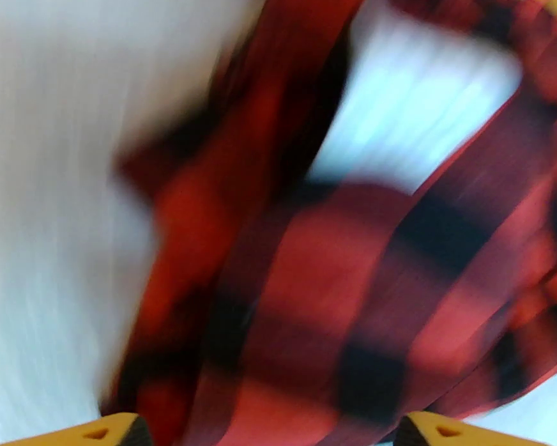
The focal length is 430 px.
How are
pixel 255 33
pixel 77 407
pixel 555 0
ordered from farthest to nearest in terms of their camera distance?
pixel 555 0 → pixel 255 33 → pixel 77 407

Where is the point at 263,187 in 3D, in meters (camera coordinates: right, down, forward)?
(-0.006, -0.014, 0.169)

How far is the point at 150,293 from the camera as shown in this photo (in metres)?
0.17

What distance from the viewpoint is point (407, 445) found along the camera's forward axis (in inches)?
3.22

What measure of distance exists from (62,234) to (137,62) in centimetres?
8.4

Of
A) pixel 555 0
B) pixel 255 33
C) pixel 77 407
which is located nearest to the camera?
pixel 77 407

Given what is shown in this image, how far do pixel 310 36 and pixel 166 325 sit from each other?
0.14m

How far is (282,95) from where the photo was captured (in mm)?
176

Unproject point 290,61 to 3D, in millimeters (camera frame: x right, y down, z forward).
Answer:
(6, -69, 176)

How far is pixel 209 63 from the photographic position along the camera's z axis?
0.19m

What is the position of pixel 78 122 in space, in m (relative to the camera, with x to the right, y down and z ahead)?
(-0.085, -0.043, 0.166)

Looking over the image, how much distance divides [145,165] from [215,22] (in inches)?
3.45

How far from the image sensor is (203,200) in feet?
0.53

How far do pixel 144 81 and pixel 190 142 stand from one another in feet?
0.14

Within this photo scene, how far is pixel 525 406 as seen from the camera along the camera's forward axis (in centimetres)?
25.7

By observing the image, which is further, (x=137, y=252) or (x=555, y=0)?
(x=555, y=0)

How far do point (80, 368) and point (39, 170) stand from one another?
8.4 cm

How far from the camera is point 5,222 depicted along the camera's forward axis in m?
0.15

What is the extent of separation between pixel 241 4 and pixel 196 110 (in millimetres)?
78

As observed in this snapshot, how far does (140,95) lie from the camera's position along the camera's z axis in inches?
7.00

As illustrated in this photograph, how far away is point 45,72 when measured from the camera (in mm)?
161

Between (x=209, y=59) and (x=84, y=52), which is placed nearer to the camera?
(x=84, y=52)

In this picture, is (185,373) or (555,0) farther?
(555,0)
